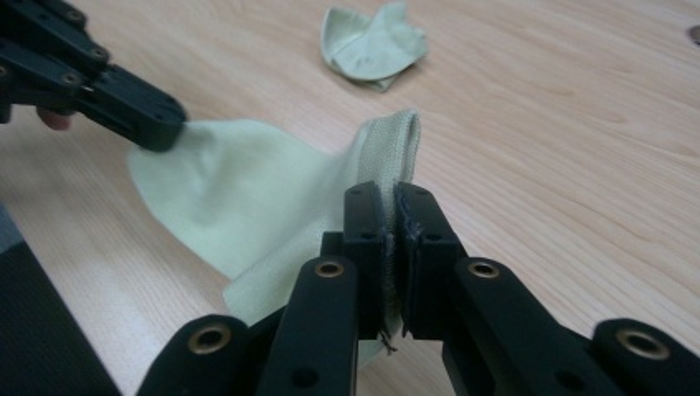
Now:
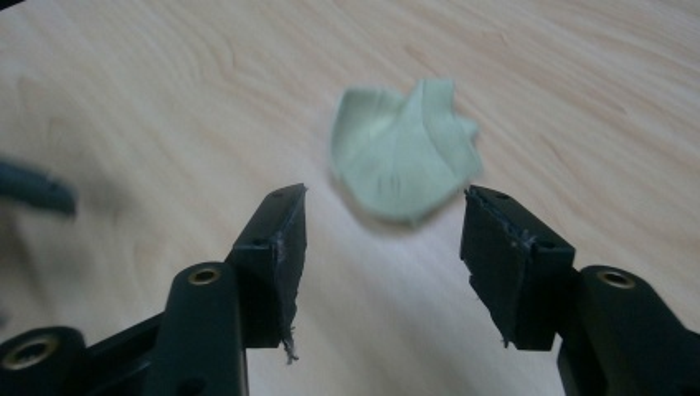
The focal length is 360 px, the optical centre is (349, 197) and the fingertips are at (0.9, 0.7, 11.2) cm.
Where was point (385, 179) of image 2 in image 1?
[362, 59]
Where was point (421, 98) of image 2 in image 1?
[384, 14]
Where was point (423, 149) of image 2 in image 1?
[386, 42]
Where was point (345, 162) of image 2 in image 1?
[333, 54]
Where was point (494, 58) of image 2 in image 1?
out of view
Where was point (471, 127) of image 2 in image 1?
[419, 31]
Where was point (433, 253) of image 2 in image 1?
[398, 104]
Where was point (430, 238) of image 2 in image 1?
[395, 96]
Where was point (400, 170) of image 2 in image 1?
[372, 55]
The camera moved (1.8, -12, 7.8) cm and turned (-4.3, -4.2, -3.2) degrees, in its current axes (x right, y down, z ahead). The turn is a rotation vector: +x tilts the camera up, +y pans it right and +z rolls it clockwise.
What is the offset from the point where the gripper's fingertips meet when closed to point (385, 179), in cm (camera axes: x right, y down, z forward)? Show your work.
In image 1: (362, 59)
Lens distortion: small
Corrected for the turn = (362, 59) rotated by (4.3, 4.2, 3.2) degrees = (398, 28)
Parallax in y = 28 - 179 = -151 px
Pixels from centre = 28 - 197 = -169 px
Depth = (focal length · move down - pixels from centre · move ahead) / parallax = (360 · (-12) - (-169) · 7.8) / (-151) = (-4320 - (-1318.2)) / (-151) = -3001.8 / (-151) = 19.9 cm
Right of the camera = (x - centre x) · depth / focal length = (385 - 349) · 19.9 / 360 = 2.0 cm
Down from the camera = (y - centre y) · depth / focal length = (179 - 197) · 19.9 / 360 = -1.0 cm
From the fingertips = (right, down, depth) - fingertips = (2.0, -1.0, 19.9) - (0.9, 0.7, 11.2) = (1.1, -1.7, 8.7) cm
Between the fingers? no
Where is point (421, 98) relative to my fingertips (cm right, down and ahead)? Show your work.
In image 1: (384, 14)
Lens distortion: small
Corrected for the turn = (384, 14) rotated by (4.3, 4.2, 3.2) degrees = (425, -21)
Parallax in y = -21 - 98 = -119 px
Pixels from centre = -21 - 197 = -218 px
Depth = (focal length · move down - pixels from centre · move ahead) / parallax = (360 · (-12) - (-218) · 7.8) / (-119) = (-4320 - (-1700.4)) / (-119) = -2619.6 / (-119) = 22.0 cm
Right of the camera = (x - centre x) · depth / focal length = (421 - 349) · 22.0 / 360 = 4.4 cm
Down from the camera = (y - centre y) · depth / focal length = (98 - 197) · 22.0 / 360 = -6.0 cm
From the fingertips = (right, down, depth) - fingertips = (4.4, -6.0, 22.0) - (0.9, 0.7, 11.2) = (3.5, -6.7, 10.8) cm
Between the fingers? no
